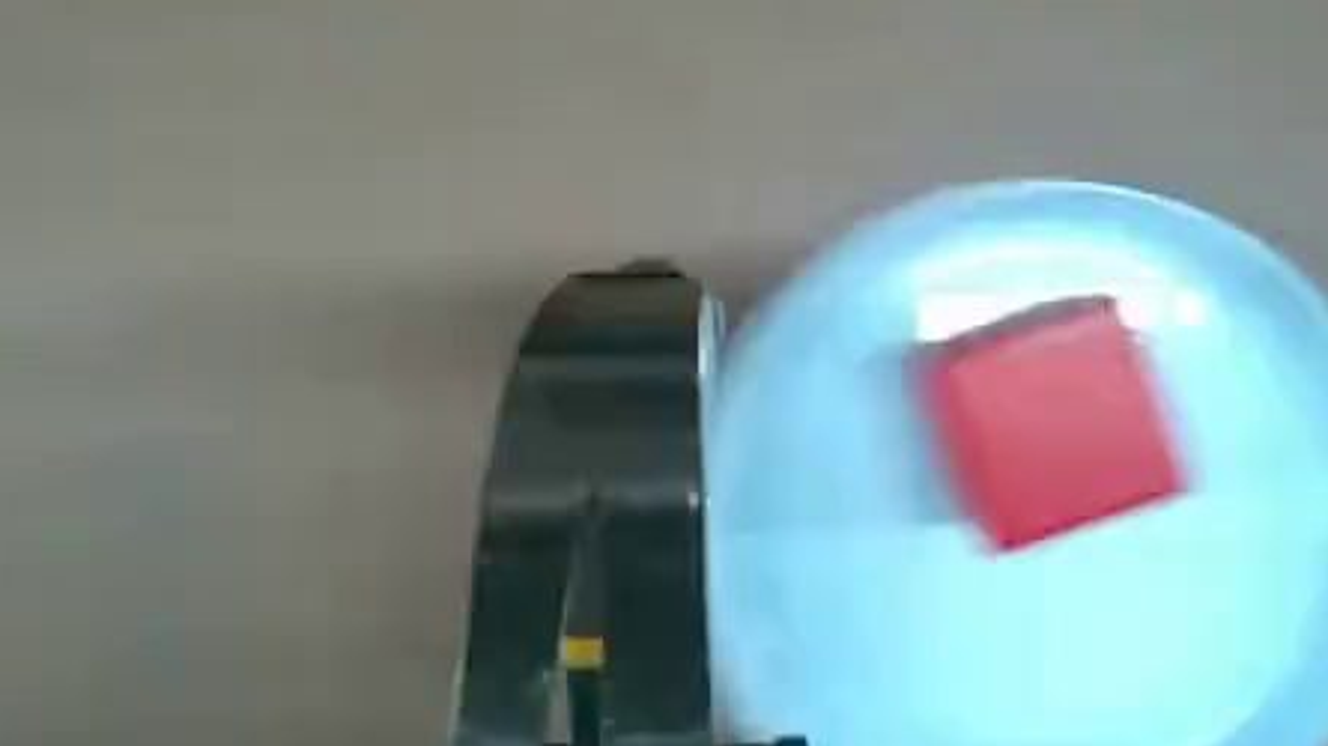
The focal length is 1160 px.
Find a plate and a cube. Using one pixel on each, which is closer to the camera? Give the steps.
Plate: at (1096, 690), depth: about 31.5 cm
Cube: at (1048, 422), depth: about 26.6 cm
Depths: 26.6 < 31.5
Closer: cube
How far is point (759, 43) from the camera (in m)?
0.304
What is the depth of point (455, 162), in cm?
31.3
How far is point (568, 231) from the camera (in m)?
0.313
